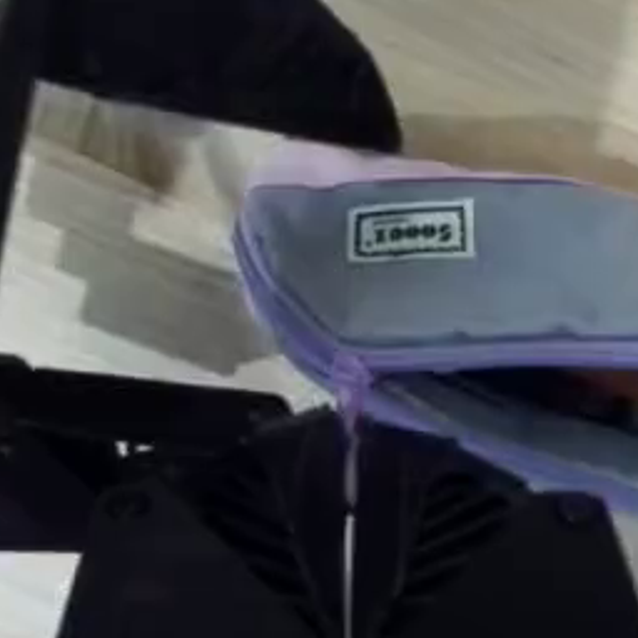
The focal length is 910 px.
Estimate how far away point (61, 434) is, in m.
0.210
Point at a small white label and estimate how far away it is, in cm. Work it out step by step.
Pixel: (397, 230)
Edges: (349, 233), (471, 229)
Size in pixels = sqrt((471 - 349)**2 + (233 - 229)**2) = 122 px
Actual size ~ 3.8 cm
Depth = focal length * actual size / size in pixels = 910 * 3.8 / 122 = 28.3 cm
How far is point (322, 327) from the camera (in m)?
0.258
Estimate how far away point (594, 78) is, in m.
0.309
